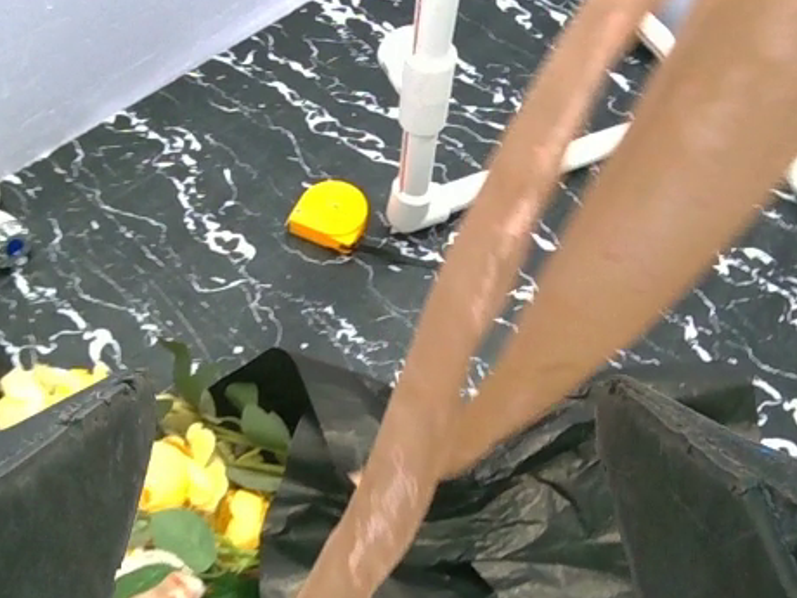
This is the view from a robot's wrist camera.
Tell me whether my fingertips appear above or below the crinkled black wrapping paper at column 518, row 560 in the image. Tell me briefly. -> In the image, the fingertips are above the crinkled black wrapping paper at column 518, row 560.
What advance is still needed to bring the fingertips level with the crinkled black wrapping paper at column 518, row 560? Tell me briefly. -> Approximately 84 millimeters.
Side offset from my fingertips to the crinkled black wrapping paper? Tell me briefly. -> Probably 82 millimeters right.
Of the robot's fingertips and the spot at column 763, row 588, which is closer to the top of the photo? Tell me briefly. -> The robot's fingertips are closer to the top edge than the spot at column 763, row 588.
